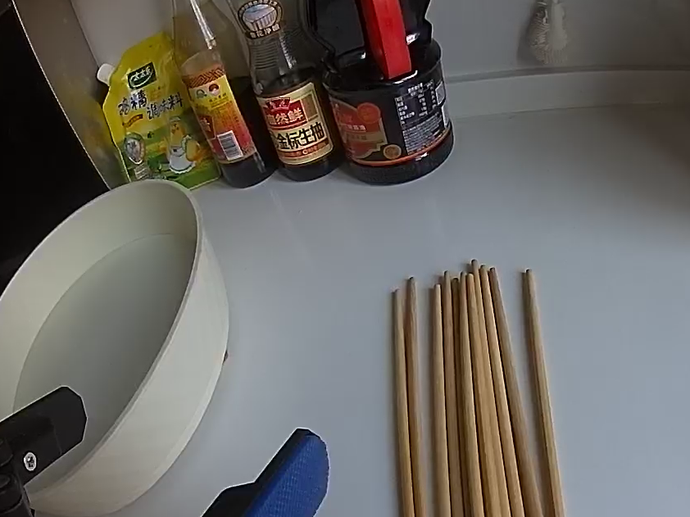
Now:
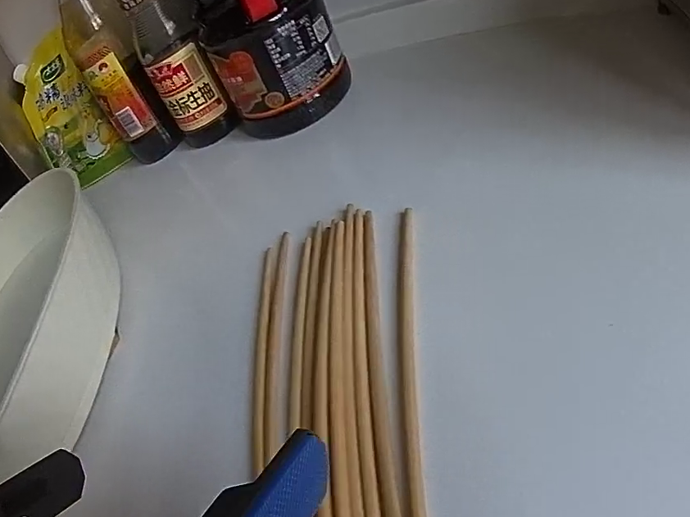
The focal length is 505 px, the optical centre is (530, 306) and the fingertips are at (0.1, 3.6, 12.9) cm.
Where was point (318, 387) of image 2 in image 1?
[465, 416]
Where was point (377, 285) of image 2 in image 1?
[508, 333]
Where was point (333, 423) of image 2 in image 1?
[483, 445]
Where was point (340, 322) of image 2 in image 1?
[480, 362]
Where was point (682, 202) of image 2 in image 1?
out of view
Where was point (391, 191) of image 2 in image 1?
[501, 248]
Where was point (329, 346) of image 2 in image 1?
[472, 382]
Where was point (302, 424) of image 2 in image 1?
[447, 447]
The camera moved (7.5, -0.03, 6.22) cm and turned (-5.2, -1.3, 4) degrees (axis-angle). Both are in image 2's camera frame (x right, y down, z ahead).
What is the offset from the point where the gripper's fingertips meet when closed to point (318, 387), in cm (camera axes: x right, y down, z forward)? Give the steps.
Match in image 1: (465, 416)
Lens distortion: too large to triangulate
Depth by eye: about 22.3 cm
Right of the camera: about -10.1 cm
Down from the camera: about 3.8 cm
Offset = (right, down, depth) - fingertips = (-10.1, 3.8, 22.3) - (0.1, 3.6, 12.9) = (-10.2, 0.2, 9.4) cm
Between the fingers? no
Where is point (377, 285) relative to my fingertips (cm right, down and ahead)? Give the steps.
Match in image 1: (508, 333)
Lens distortion: small
Corrected for the turn = (508, 333) rotated by (5.2, 1.3, -4) degrees = (520, 288)
Parallax in x = 520 - 377 = 143 px
Pixels from centre = 520 - 530 = -10 px
Depth = (focal length * move right - pixels from centre * move ahead) / parallax = (505 * 7.5 - (-10) * 6.22) / 143 = (3787.5 - (-62.2)) / 143 = 3849.7 / 143 = 26.9 cm
Right of the camera: about -8.4 cm
Down from the camera: about -1.2 cm
Offset = (right, down, depth) - fingertips = (-8.4, -1.2, 26.9) - (0.1, 3.6, 12.9) = (-8.5, -4.8, 14.0) cm
Between the fingers? no
